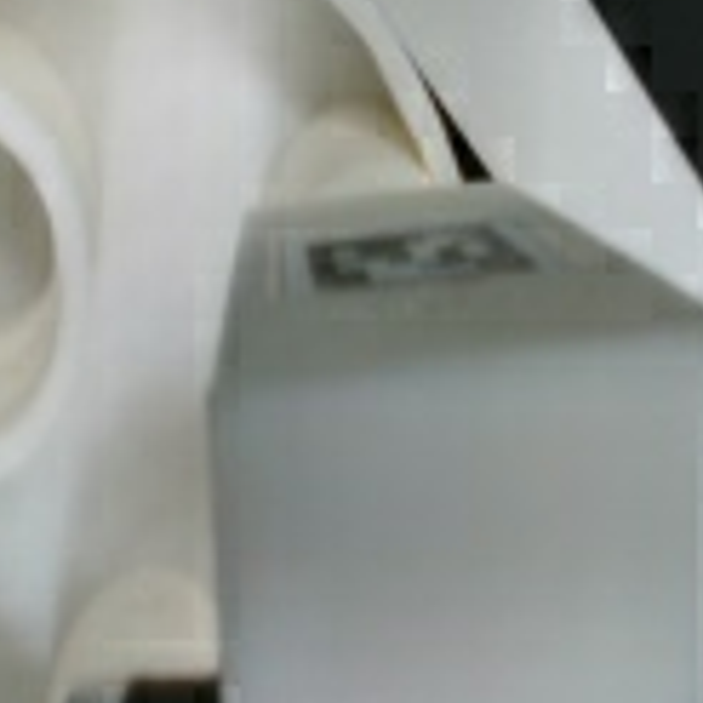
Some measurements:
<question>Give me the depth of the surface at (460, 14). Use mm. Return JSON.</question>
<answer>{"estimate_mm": 127}</answer>
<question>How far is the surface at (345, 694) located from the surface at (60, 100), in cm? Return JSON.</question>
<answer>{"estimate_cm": 8.7}</answer>
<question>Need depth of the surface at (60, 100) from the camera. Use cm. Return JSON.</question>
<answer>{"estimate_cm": 13.6}</answer>
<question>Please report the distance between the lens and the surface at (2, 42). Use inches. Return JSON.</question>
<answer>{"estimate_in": 5.1}</answer>
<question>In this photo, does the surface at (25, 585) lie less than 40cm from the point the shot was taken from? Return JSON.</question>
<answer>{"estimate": true}</answer>
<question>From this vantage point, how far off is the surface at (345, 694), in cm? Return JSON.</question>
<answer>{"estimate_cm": 6.9}</answer>
